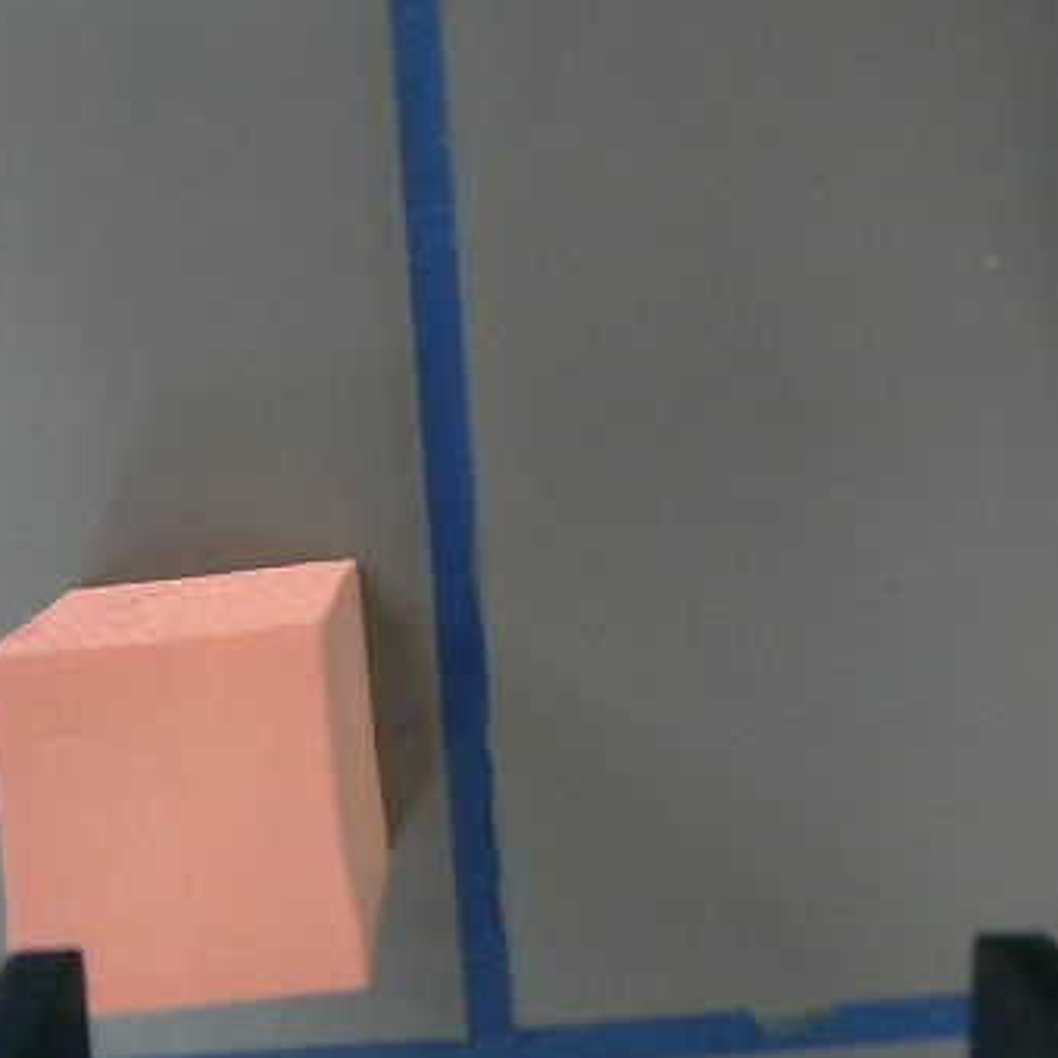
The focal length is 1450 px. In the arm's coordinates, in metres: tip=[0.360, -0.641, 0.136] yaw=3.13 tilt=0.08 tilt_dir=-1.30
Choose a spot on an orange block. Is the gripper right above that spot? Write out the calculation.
Orange block: pixel (179, 722)
Going straight down, the gripper lands at: (492, 720)
Error right in the picture ≈ -0.052 m
Error up in the picture ≈ 0.013 m
Picture right, in the arm's axes = (cos(yaw), sin(yaw)) = (cos(3.13), sin(3.13)) = (-1.000, 0.012)
Picture up, in the arm's axes = (-sin(yaw), cos(yaw)) = (-0.012, -1.000)
Move = error right × picture right + error up × picture up = -0.052 × (-1.000, 0.012) + 0.013 × (-0.012, -1.000) = (0.052, -0.014) m
Target = tip + move = (0.360, -0.641) + (0.052, -0.014) = (0.412, -0.655) m
Distance to move = √(0.052² + (-0.014)²) = 0.054 m
Lined up (within 0.02 m)? 0.054 ≥ 0.02, so no
